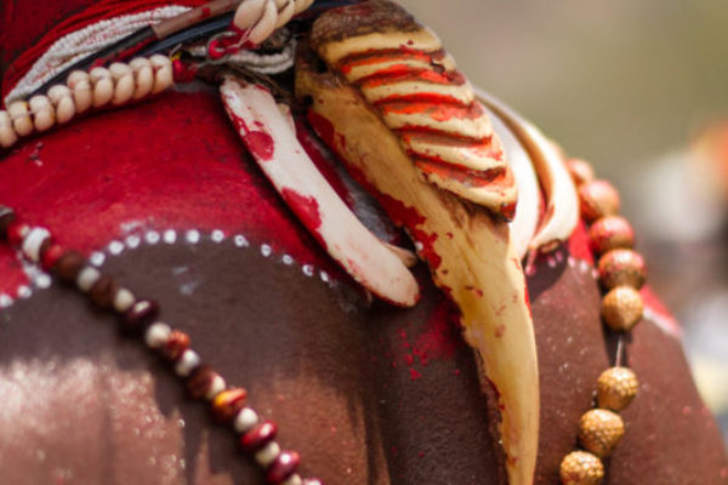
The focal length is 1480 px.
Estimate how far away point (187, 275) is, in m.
0.47
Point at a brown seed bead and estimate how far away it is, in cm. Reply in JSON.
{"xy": [601, 431], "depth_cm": 52.3}
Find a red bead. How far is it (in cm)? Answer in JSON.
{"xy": [610, 234], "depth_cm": 57.5}
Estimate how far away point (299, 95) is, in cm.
52.8
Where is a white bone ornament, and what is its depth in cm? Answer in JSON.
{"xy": [316, 194], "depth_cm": 48.8}
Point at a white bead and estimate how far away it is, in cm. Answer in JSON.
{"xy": [80, 90], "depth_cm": 48.1}
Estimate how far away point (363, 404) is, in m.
0.49
